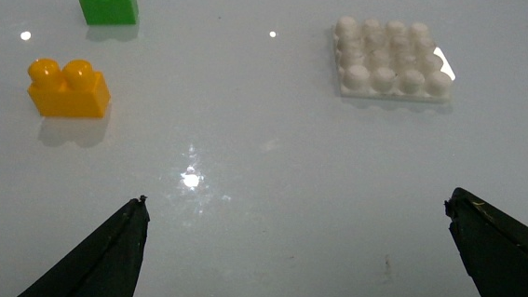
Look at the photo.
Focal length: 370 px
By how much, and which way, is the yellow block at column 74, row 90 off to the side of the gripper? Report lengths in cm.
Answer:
Left by 17.8 cm
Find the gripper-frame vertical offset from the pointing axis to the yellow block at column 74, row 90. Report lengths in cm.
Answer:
Down by 8.7 cm
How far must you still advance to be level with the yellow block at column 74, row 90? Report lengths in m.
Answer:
~0.238 m
